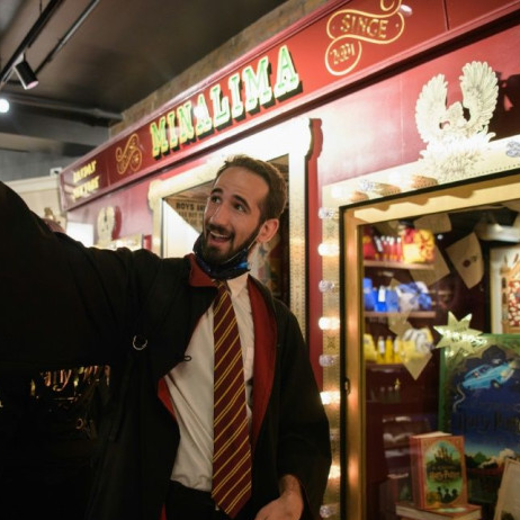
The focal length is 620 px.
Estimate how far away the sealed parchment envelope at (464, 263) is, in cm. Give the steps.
Endpoints: (456, 241), (480, 282)
Real size ~ 25.8 cm
Size in pixels = sqrt((480 - 456)**2 + (282 - 241)**2) = 48 px
Distance = focal length * real size / size in pixels = 620 * 25.8 / 48 = 333.2 cm
